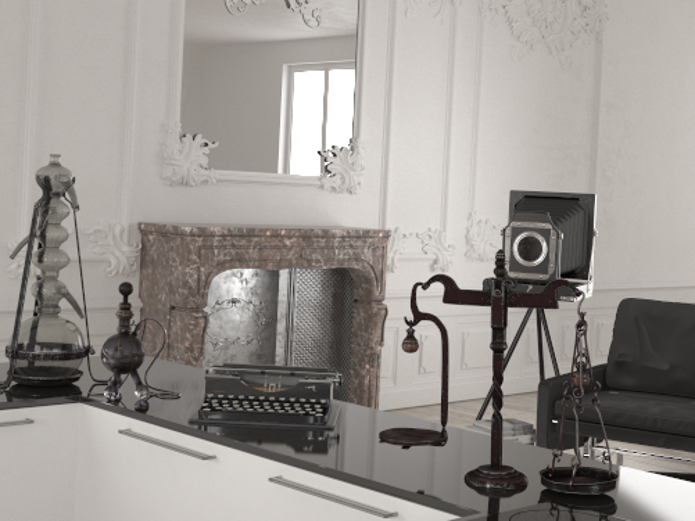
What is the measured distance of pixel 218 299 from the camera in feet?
24.4

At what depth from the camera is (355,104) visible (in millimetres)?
7915

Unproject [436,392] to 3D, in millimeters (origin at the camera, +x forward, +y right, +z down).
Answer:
(8608, 624, 925)

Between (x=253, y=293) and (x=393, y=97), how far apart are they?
163 cm

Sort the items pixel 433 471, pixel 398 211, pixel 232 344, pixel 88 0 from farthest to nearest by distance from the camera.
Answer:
pixel 398 211 → pixel 232 344 → pixel 88 0 → pixel 433 471

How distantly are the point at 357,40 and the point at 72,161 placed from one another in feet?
7.19

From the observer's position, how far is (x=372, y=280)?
24.6ft

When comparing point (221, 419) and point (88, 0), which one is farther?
point (88, 0)

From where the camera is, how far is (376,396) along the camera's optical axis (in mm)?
7631

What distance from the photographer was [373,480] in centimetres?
253

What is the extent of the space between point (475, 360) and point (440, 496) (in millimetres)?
6490

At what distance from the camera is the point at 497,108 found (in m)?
8.86

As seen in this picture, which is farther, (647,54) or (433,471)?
(647,54)

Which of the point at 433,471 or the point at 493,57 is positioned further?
the point at 493,57

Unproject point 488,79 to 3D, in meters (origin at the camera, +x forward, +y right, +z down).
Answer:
(8.77, 1.02, -1.31)

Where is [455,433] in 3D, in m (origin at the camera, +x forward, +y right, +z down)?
(3.06, 0.27, 0.43)

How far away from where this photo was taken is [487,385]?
8.97m

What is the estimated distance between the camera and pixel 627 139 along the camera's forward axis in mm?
9977

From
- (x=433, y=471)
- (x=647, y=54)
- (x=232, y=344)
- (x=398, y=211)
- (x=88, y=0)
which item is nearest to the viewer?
(x=433, y=471)

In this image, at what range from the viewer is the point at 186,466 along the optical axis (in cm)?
301

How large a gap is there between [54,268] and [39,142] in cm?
313

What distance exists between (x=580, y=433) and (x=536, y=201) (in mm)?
1646

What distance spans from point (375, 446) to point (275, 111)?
4.85m
